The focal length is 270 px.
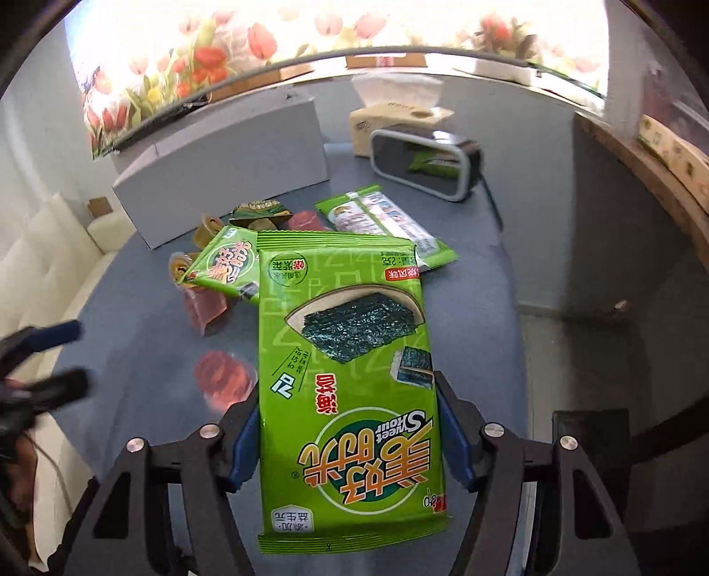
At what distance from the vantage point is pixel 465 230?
249 millimetres

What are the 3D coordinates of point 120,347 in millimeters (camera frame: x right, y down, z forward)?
(-251, 45, 218)

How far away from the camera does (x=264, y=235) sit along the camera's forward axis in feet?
0.40

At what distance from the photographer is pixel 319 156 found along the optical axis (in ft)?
1.03

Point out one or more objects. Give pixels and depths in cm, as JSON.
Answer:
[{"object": "green seaweed packet", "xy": [345, 381], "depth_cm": 9.5}]

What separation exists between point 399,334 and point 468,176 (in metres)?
0.23

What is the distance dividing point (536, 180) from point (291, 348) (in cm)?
66.4

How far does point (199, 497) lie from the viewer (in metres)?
0.05

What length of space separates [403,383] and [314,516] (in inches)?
2.31

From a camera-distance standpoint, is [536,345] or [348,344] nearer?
[348,344]

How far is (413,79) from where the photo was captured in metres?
0.26

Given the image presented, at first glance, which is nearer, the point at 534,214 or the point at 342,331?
the point at 342,331

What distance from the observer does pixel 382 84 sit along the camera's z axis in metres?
0.28

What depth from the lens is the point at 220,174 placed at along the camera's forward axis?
28.6 cm

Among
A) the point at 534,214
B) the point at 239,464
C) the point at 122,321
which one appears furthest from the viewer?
the point at 534,214

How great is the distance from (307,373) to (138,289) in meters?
0.31

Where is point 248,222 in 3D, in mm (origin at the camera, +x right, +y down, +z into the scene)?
(-102, -85, 253)

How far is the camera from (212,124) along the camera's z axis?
1.214 ft
